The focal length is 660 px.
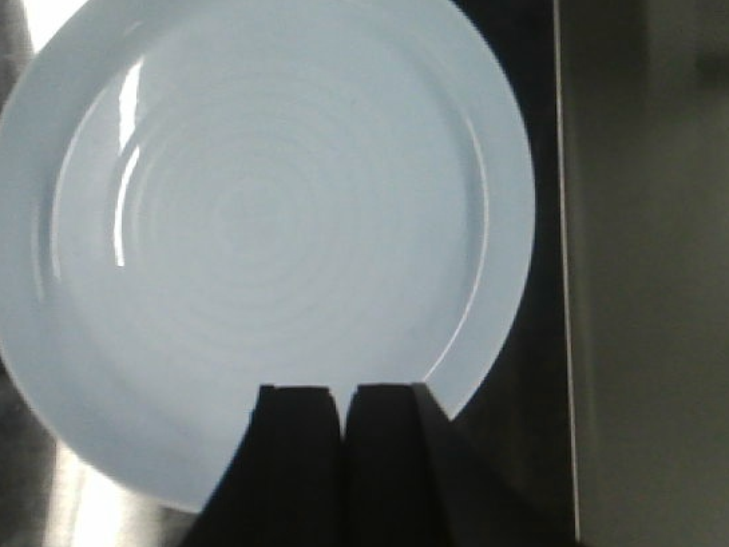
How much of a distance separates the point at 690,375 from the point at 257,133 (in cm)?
84.7

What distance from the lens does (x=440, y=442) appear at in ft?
0.304

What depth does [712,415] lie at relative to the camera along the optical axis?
0.895 m

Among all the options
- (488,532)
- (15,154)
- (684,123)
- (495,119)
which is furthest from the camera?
(684,123)

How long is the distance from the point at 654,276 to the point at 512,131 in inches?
32.77

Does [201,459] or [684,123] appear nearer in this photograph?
[201,459]

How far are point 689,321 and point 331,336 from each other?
85.2 cm

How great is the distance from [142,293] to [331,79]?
0.101 m

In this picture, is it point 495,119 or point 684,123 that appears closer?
point 495,119

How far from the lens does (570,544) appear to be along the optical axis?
73 millimetres

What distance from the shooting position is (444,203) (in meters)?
0.219

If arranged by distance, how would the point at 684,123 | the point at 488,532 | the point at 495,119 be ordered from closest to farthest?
the point at 488,532 → the point at 495,119 → the point at 684,123

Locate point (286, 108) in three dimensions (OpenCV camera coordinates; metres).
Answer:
(-0.027, -0.058, 0.228)

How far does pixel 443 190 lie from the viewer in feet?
0.718

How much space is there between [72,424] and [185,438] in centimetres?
3.7

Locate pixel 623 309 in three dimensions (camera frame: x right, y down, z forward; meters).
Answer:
(0.358, 0.049, 0.931)

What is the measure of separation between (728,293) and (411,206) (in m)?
0.901

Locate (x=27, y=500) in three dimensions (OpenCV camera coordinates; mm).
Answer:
(-121, 82, 238)

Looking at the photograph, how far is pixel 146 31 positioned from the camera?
23.0 cm

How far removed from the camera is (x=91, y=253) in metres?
0.235

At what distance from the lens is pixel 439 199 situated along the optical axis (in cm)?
21.9

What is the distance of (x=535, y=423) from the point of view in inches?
8.44

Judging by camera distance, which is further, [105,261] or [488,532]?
[105,261]
